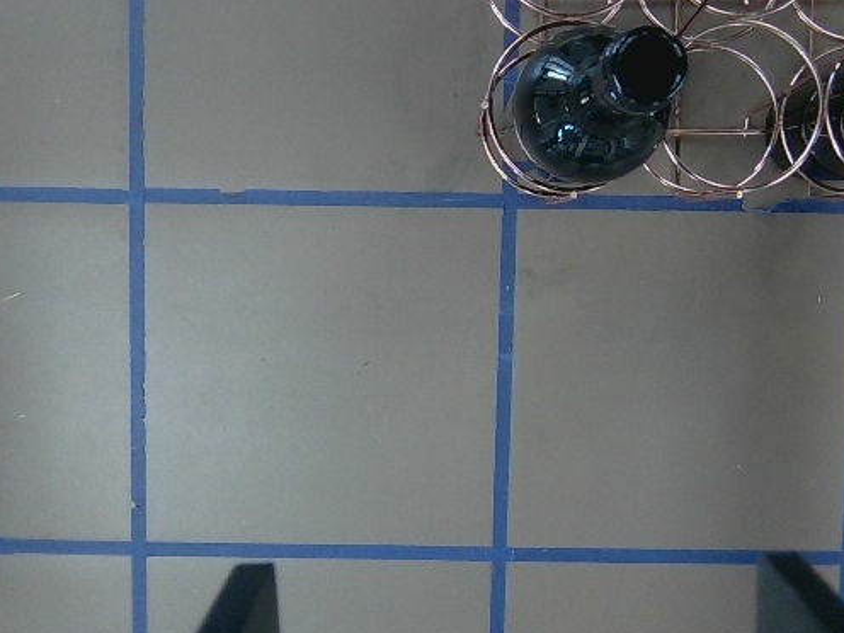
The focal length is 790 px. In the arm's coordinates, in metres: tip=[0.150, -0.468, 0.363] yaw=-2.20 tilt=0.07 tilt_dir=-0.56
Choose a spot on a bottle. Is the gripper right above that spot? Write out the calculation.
Bottle: pixel (594, 91)
Where the gripper would land: (476, 362)
Gap right in the picture ≈ 0.040 m
Gap up in the picture ≈ 0.128 m
Picture right, in the arm's axes = (cos(yaw), sin(yaw)) = (cos(-2.20), sin(-2.20)) = (-0.589, -0.808)
Picture up, in the arm's axes = (-sin(yaw), cos(yaw)) = (0.808, -0.589)
Move = gap right × picture right + gap up × picture up = 0.040 × (-0.589, -0.808) + 0.128 × (0.808, -0.589) = (0.080, -0.108) m
New position = tip + move = (0.150, -0.468) + (0.080, -0.108) = (0.230, -0.576) m
Distance to move = √(0.080² + (-0.108)²) = 0.134 m
Lined up (within 0.02 m)? 0.134 ≥ 0.02, so no
